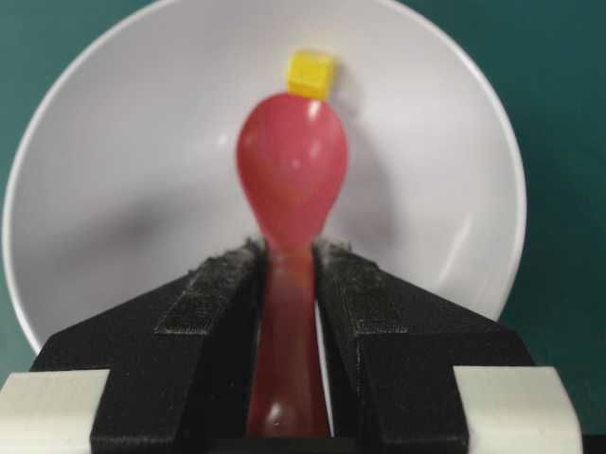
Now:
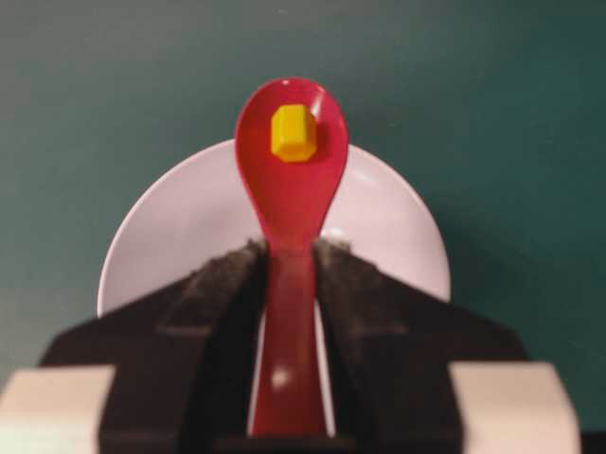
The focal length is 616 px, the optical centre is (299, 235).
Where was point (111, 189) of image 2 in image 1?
[40, 81]
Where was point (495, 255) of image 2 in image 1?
[554, 157]
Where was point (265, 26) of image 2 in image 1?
out of view
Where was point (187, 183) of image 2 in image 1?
[131, 56]
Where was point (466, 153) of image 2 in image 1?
[511, 24]
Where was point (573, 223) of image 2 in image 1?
out of view
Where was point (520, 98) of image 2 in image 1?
out of view
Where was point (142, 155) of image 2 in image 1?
[80, 35]
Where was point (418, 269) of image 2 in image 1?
[466, 172]
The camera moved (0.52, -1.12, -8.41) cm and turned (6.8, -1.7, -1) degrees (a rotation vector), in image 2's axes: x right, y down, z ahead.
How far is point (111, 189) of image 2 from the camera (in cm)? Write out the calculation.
Match in image 1: (40, 81)
Lens distortion: small
Without the rotation = (40, 81) rotated by (-6.8, 1.7, 1) degrees = (69, 154)
Parallax in x = 69 - 111 = -42 px
Pixels from centre = 69 - 299 = -230 px
Depth = (focal length * move right - pixels from centre * move ahead) / parallax = (616 * 0.52 - (-230) * (-8.41)) / (-42) = (320.32 - 1934.3) / (-42) = -1613.98 / (-42) = 38.4 cm
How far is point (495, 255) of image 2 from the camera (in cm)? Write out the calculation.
Match in image 1: (554, 157)
Lens distortion: small
Without the rotation = (554, 157) rotated by (-6.8, 1.7, 1) degrees = (574, 235)
Parallax in x = 574 - 495 = 79 px
Pixels from centre = 574 - 299 = 275 px
Depth = (focal length * move right - pixels from centre * move ahead) / parallax = (616 * 0.52 - 275 * (-8.41)) / 79 = (320.32 - (-2312.75)) / 79 = 2633.07 / 79 = 33.3 cm
